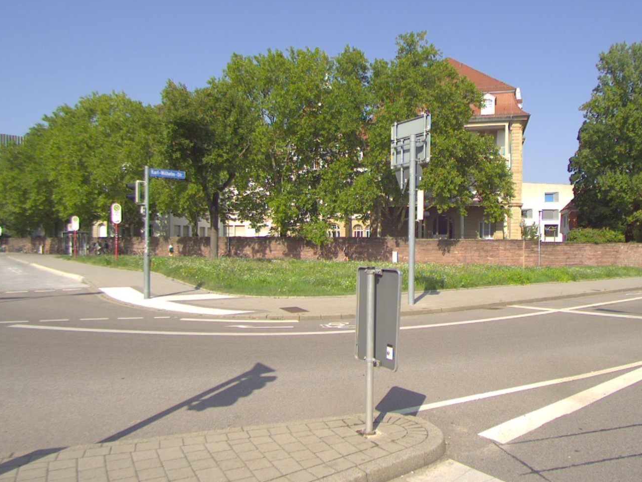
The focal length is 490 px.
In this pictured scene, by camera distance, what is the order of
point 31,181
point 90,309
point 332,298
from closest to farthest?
point 90,309 < point 332,298 < point 31,181

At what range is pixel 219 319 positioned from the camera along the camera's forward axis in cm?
1103

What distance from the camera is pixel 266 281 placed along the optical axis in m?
16.0

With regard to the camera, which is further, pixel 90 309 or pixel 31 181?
pixel 31 181

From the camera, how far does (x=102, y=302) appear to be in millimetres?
12730

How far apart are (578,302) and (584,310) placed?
2410mm

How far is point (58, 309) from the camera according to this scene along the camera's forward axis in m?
11.4

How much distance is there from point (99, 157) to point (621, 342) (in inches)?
1948

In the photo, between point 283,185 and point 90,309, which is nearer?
point 90,309

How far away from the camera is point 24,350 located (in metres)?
7.37

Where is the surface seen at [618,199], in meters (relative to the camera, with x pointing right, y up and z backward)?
(38.74, 5.17, -61.51)

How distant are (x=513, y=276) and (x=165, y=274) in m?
14.4

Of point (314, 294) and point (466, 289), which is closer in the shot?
point (314, 294)

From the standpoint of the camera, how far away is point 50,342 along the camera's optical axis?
7.90 meters

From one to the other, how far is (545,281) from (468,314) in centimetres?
1169

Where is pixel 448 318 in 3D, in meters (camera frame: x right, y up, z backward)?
(3.09, -1.78, -11.64)

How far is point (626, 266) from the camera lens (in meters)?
32.6

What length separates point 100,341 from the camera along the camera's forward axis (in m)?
8.02

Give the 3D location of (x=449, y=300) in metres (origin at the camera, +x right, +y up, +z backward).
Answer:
(3.78, -1.68, -14.17)

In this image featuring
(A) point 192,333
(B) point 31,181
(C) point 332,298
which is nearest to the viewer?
(A) point 192,333

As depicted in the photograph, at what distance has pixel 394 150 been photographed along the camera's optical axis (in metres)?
14.9

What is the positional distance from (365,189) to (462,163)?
912 centimetres

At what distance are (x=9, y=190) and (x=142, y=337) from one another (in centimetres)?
5925
